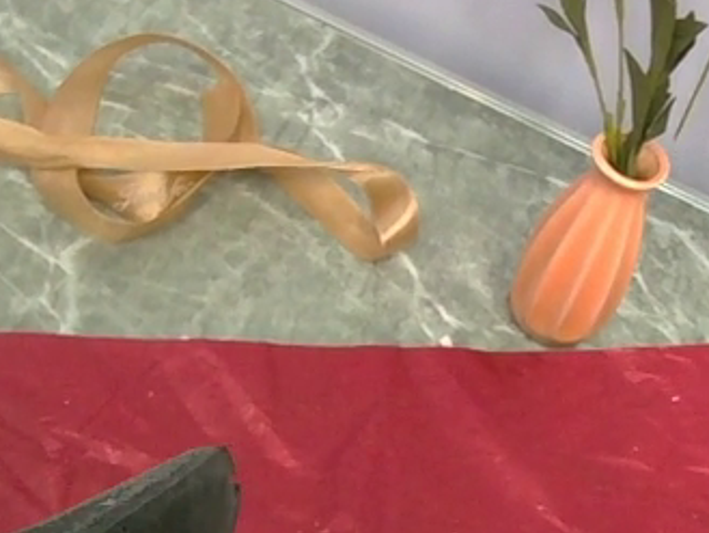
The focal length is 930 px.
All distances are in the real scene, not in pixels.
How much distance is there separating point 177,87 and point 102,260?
0.14 metres

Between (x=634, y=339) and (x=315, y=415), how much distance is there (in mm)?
196

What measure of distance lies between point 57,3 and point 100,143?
0.15 meters

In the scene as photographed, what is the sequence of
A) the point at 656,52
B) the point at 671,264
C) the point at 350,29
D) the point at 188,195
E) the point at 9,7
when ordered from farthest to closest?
the point at 350,29
the point at 9,7
the point at 671,264
the point at 188,195
the point at 656,52

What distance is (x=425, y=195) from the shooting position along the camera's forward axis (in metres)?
0.57

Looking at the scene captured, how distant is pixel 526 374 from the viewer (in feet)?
1.60

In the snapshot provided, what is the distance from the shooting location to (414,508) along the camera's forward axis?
1.435ft

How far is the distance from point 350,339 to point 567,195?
137 millimetres

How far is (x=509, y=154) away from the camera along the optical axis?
0.61 meters

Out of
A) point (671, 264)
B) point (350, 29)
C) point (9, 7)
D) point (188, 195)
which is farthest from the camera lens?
point (350, 29)

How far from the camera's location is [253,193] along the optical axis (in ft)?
1.82

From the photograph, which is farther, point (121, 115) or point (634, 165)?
point (121, 115)

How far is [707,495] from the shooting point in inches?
17.93

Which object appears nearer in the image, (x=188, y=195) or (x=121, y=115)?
(x=188, y=195)

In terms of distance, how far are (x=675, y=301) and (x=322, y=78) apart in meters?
0.27

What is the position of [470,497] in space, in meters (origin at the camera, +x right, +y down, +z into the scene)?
(0.056, 0.112, 0.444)

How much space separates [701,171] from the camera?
0.66m

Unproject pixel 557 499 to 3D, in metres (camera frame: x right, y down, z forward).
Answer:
(0.101, 0.116, 0.448)

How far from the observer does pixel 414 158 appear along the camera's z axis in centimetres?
59.4

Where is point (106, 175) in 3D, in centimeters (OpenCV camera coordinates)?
(-12.4, -4.5, 52.1)

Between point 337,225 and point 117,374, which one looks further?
point 337,225

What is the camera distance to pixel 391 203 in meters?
0.53

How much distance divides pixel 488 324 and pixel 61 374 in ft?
0.71
